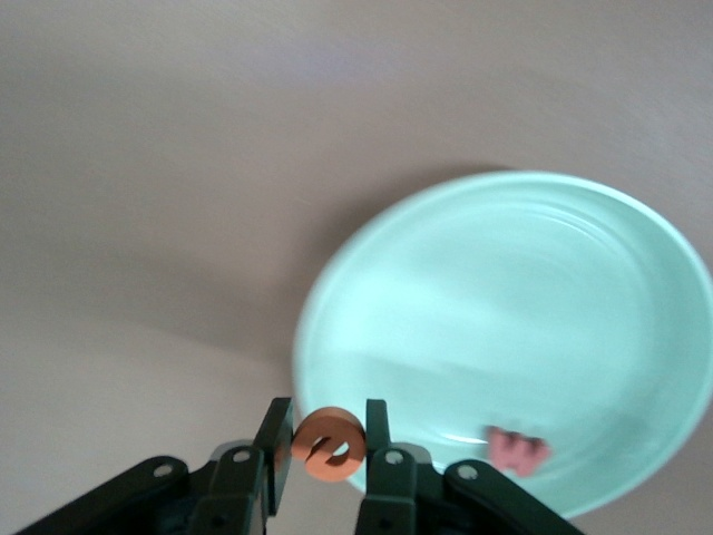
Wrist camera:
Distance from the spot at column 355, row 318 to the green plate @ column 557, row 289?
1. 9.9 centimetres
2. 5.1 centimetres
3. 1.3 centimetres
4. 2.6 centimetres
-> 1
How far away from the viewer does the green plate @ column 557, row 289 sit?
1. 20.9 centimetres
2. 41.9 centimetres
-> 1
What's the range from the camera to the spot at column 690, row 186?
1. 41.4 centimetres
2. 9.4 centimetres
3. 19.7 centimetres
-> 3
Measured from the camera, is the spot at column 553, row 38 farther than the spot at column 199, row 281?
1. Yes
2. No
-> 2
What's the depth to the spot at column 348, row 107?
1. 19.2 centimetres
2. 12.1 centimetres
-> 1
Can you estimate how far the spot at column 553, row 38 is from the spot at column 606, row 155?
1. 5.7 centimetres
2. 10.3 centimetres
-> 1
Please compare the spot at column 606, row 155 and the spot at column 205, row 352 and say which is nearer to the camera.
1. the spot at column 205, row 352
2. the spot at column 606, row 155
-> 2
